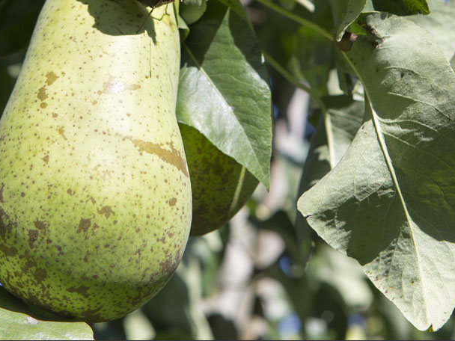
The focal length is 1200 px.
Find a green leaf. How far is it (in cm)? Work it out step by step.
Position in the image: (408, 175)
Endpoints: (397, 16), (416, 326)
Apparent size = √((416 − 397)² + (326 − 16)²) = 311 px
Actual size ≈ 10.2 cm
Distance = focal length × actual size / apparent size = 1200 × 10.2 / 311 = 39.4 cm
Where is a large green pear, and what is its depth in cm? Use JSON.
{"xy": [89, 151], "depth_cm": 35.8}
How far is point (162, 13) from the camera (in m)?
0.411
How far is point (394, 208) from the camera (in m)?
0.396
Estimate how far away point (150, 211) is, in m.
0.357
